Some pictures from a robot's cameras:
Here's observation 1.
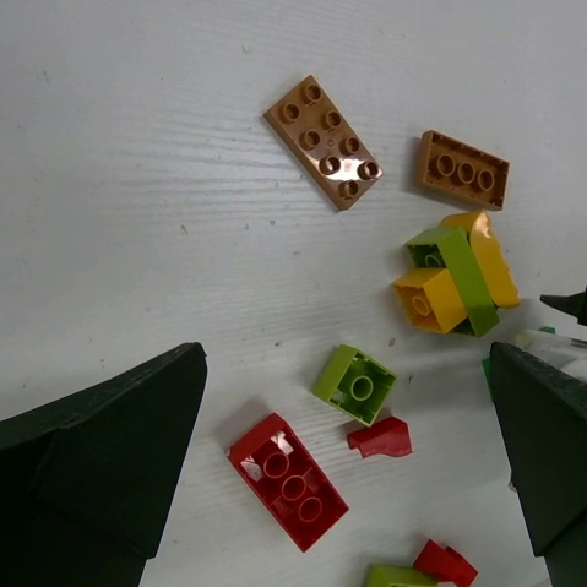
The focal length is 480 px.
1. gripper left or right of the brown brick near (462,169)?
Left
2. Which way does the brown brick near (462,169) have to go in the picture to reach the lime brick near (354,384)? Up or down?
Down
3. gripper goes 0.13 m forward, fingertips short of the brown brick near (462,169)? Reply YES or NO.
YES
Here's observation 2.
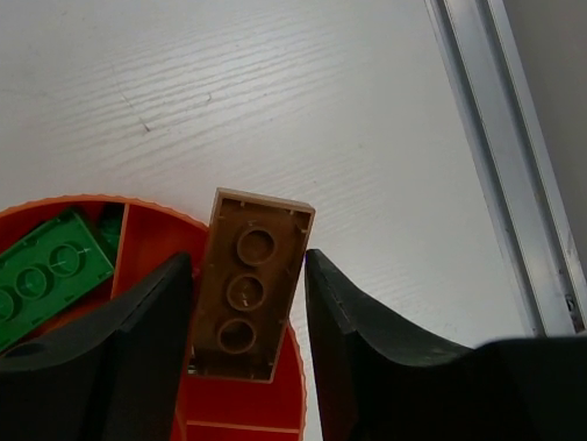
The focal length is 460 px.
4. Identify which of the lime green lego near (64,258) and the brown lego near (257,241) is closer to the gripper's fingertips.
The brown lego
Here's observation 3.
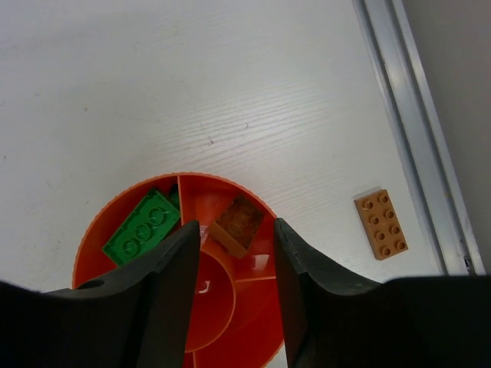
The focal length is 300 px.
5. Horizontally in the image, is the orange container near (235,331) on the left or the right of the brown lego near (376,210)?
Left
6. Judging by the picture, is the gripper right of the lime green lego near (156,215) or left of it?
Right
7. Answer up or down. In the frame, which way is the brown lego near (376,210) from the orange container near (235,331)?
Up
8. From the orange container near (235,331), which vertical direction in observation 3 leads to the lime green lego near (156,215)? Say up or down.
Up
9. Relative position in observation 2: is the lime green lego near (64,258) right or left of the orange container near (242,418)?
Left
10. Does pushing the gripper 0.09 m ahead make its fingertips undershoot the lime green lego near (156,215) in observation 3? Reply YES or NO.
NO
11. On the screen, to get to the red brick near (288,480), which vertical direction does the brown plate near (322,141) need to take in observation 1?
Down
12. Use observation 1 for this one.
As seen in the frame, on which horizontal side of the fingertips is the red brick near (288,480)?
Left
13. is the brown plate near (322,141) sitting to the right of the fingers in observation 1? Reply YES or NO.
NO
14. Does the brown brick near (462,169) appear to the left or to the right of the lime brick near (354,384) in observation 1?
Right
